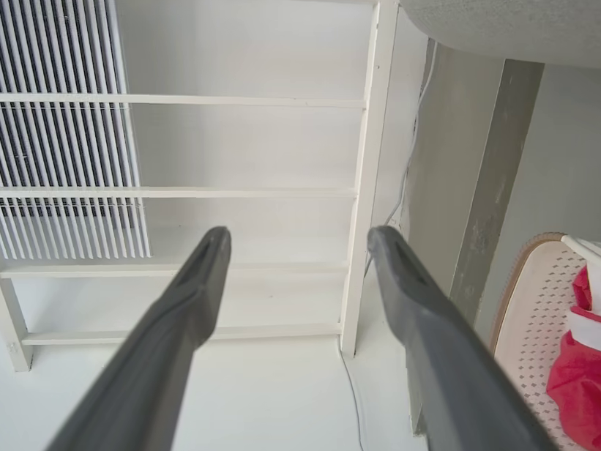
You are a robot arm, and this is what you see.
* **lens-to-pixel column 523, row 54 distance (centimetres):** 26.6
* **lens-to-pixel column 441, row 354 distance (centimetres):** 7.2
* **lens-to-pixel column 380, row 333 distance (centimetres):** 101.9
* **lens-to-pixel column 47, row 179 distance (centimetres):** 74.6
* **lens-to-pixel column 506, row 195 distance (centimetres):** 67.5
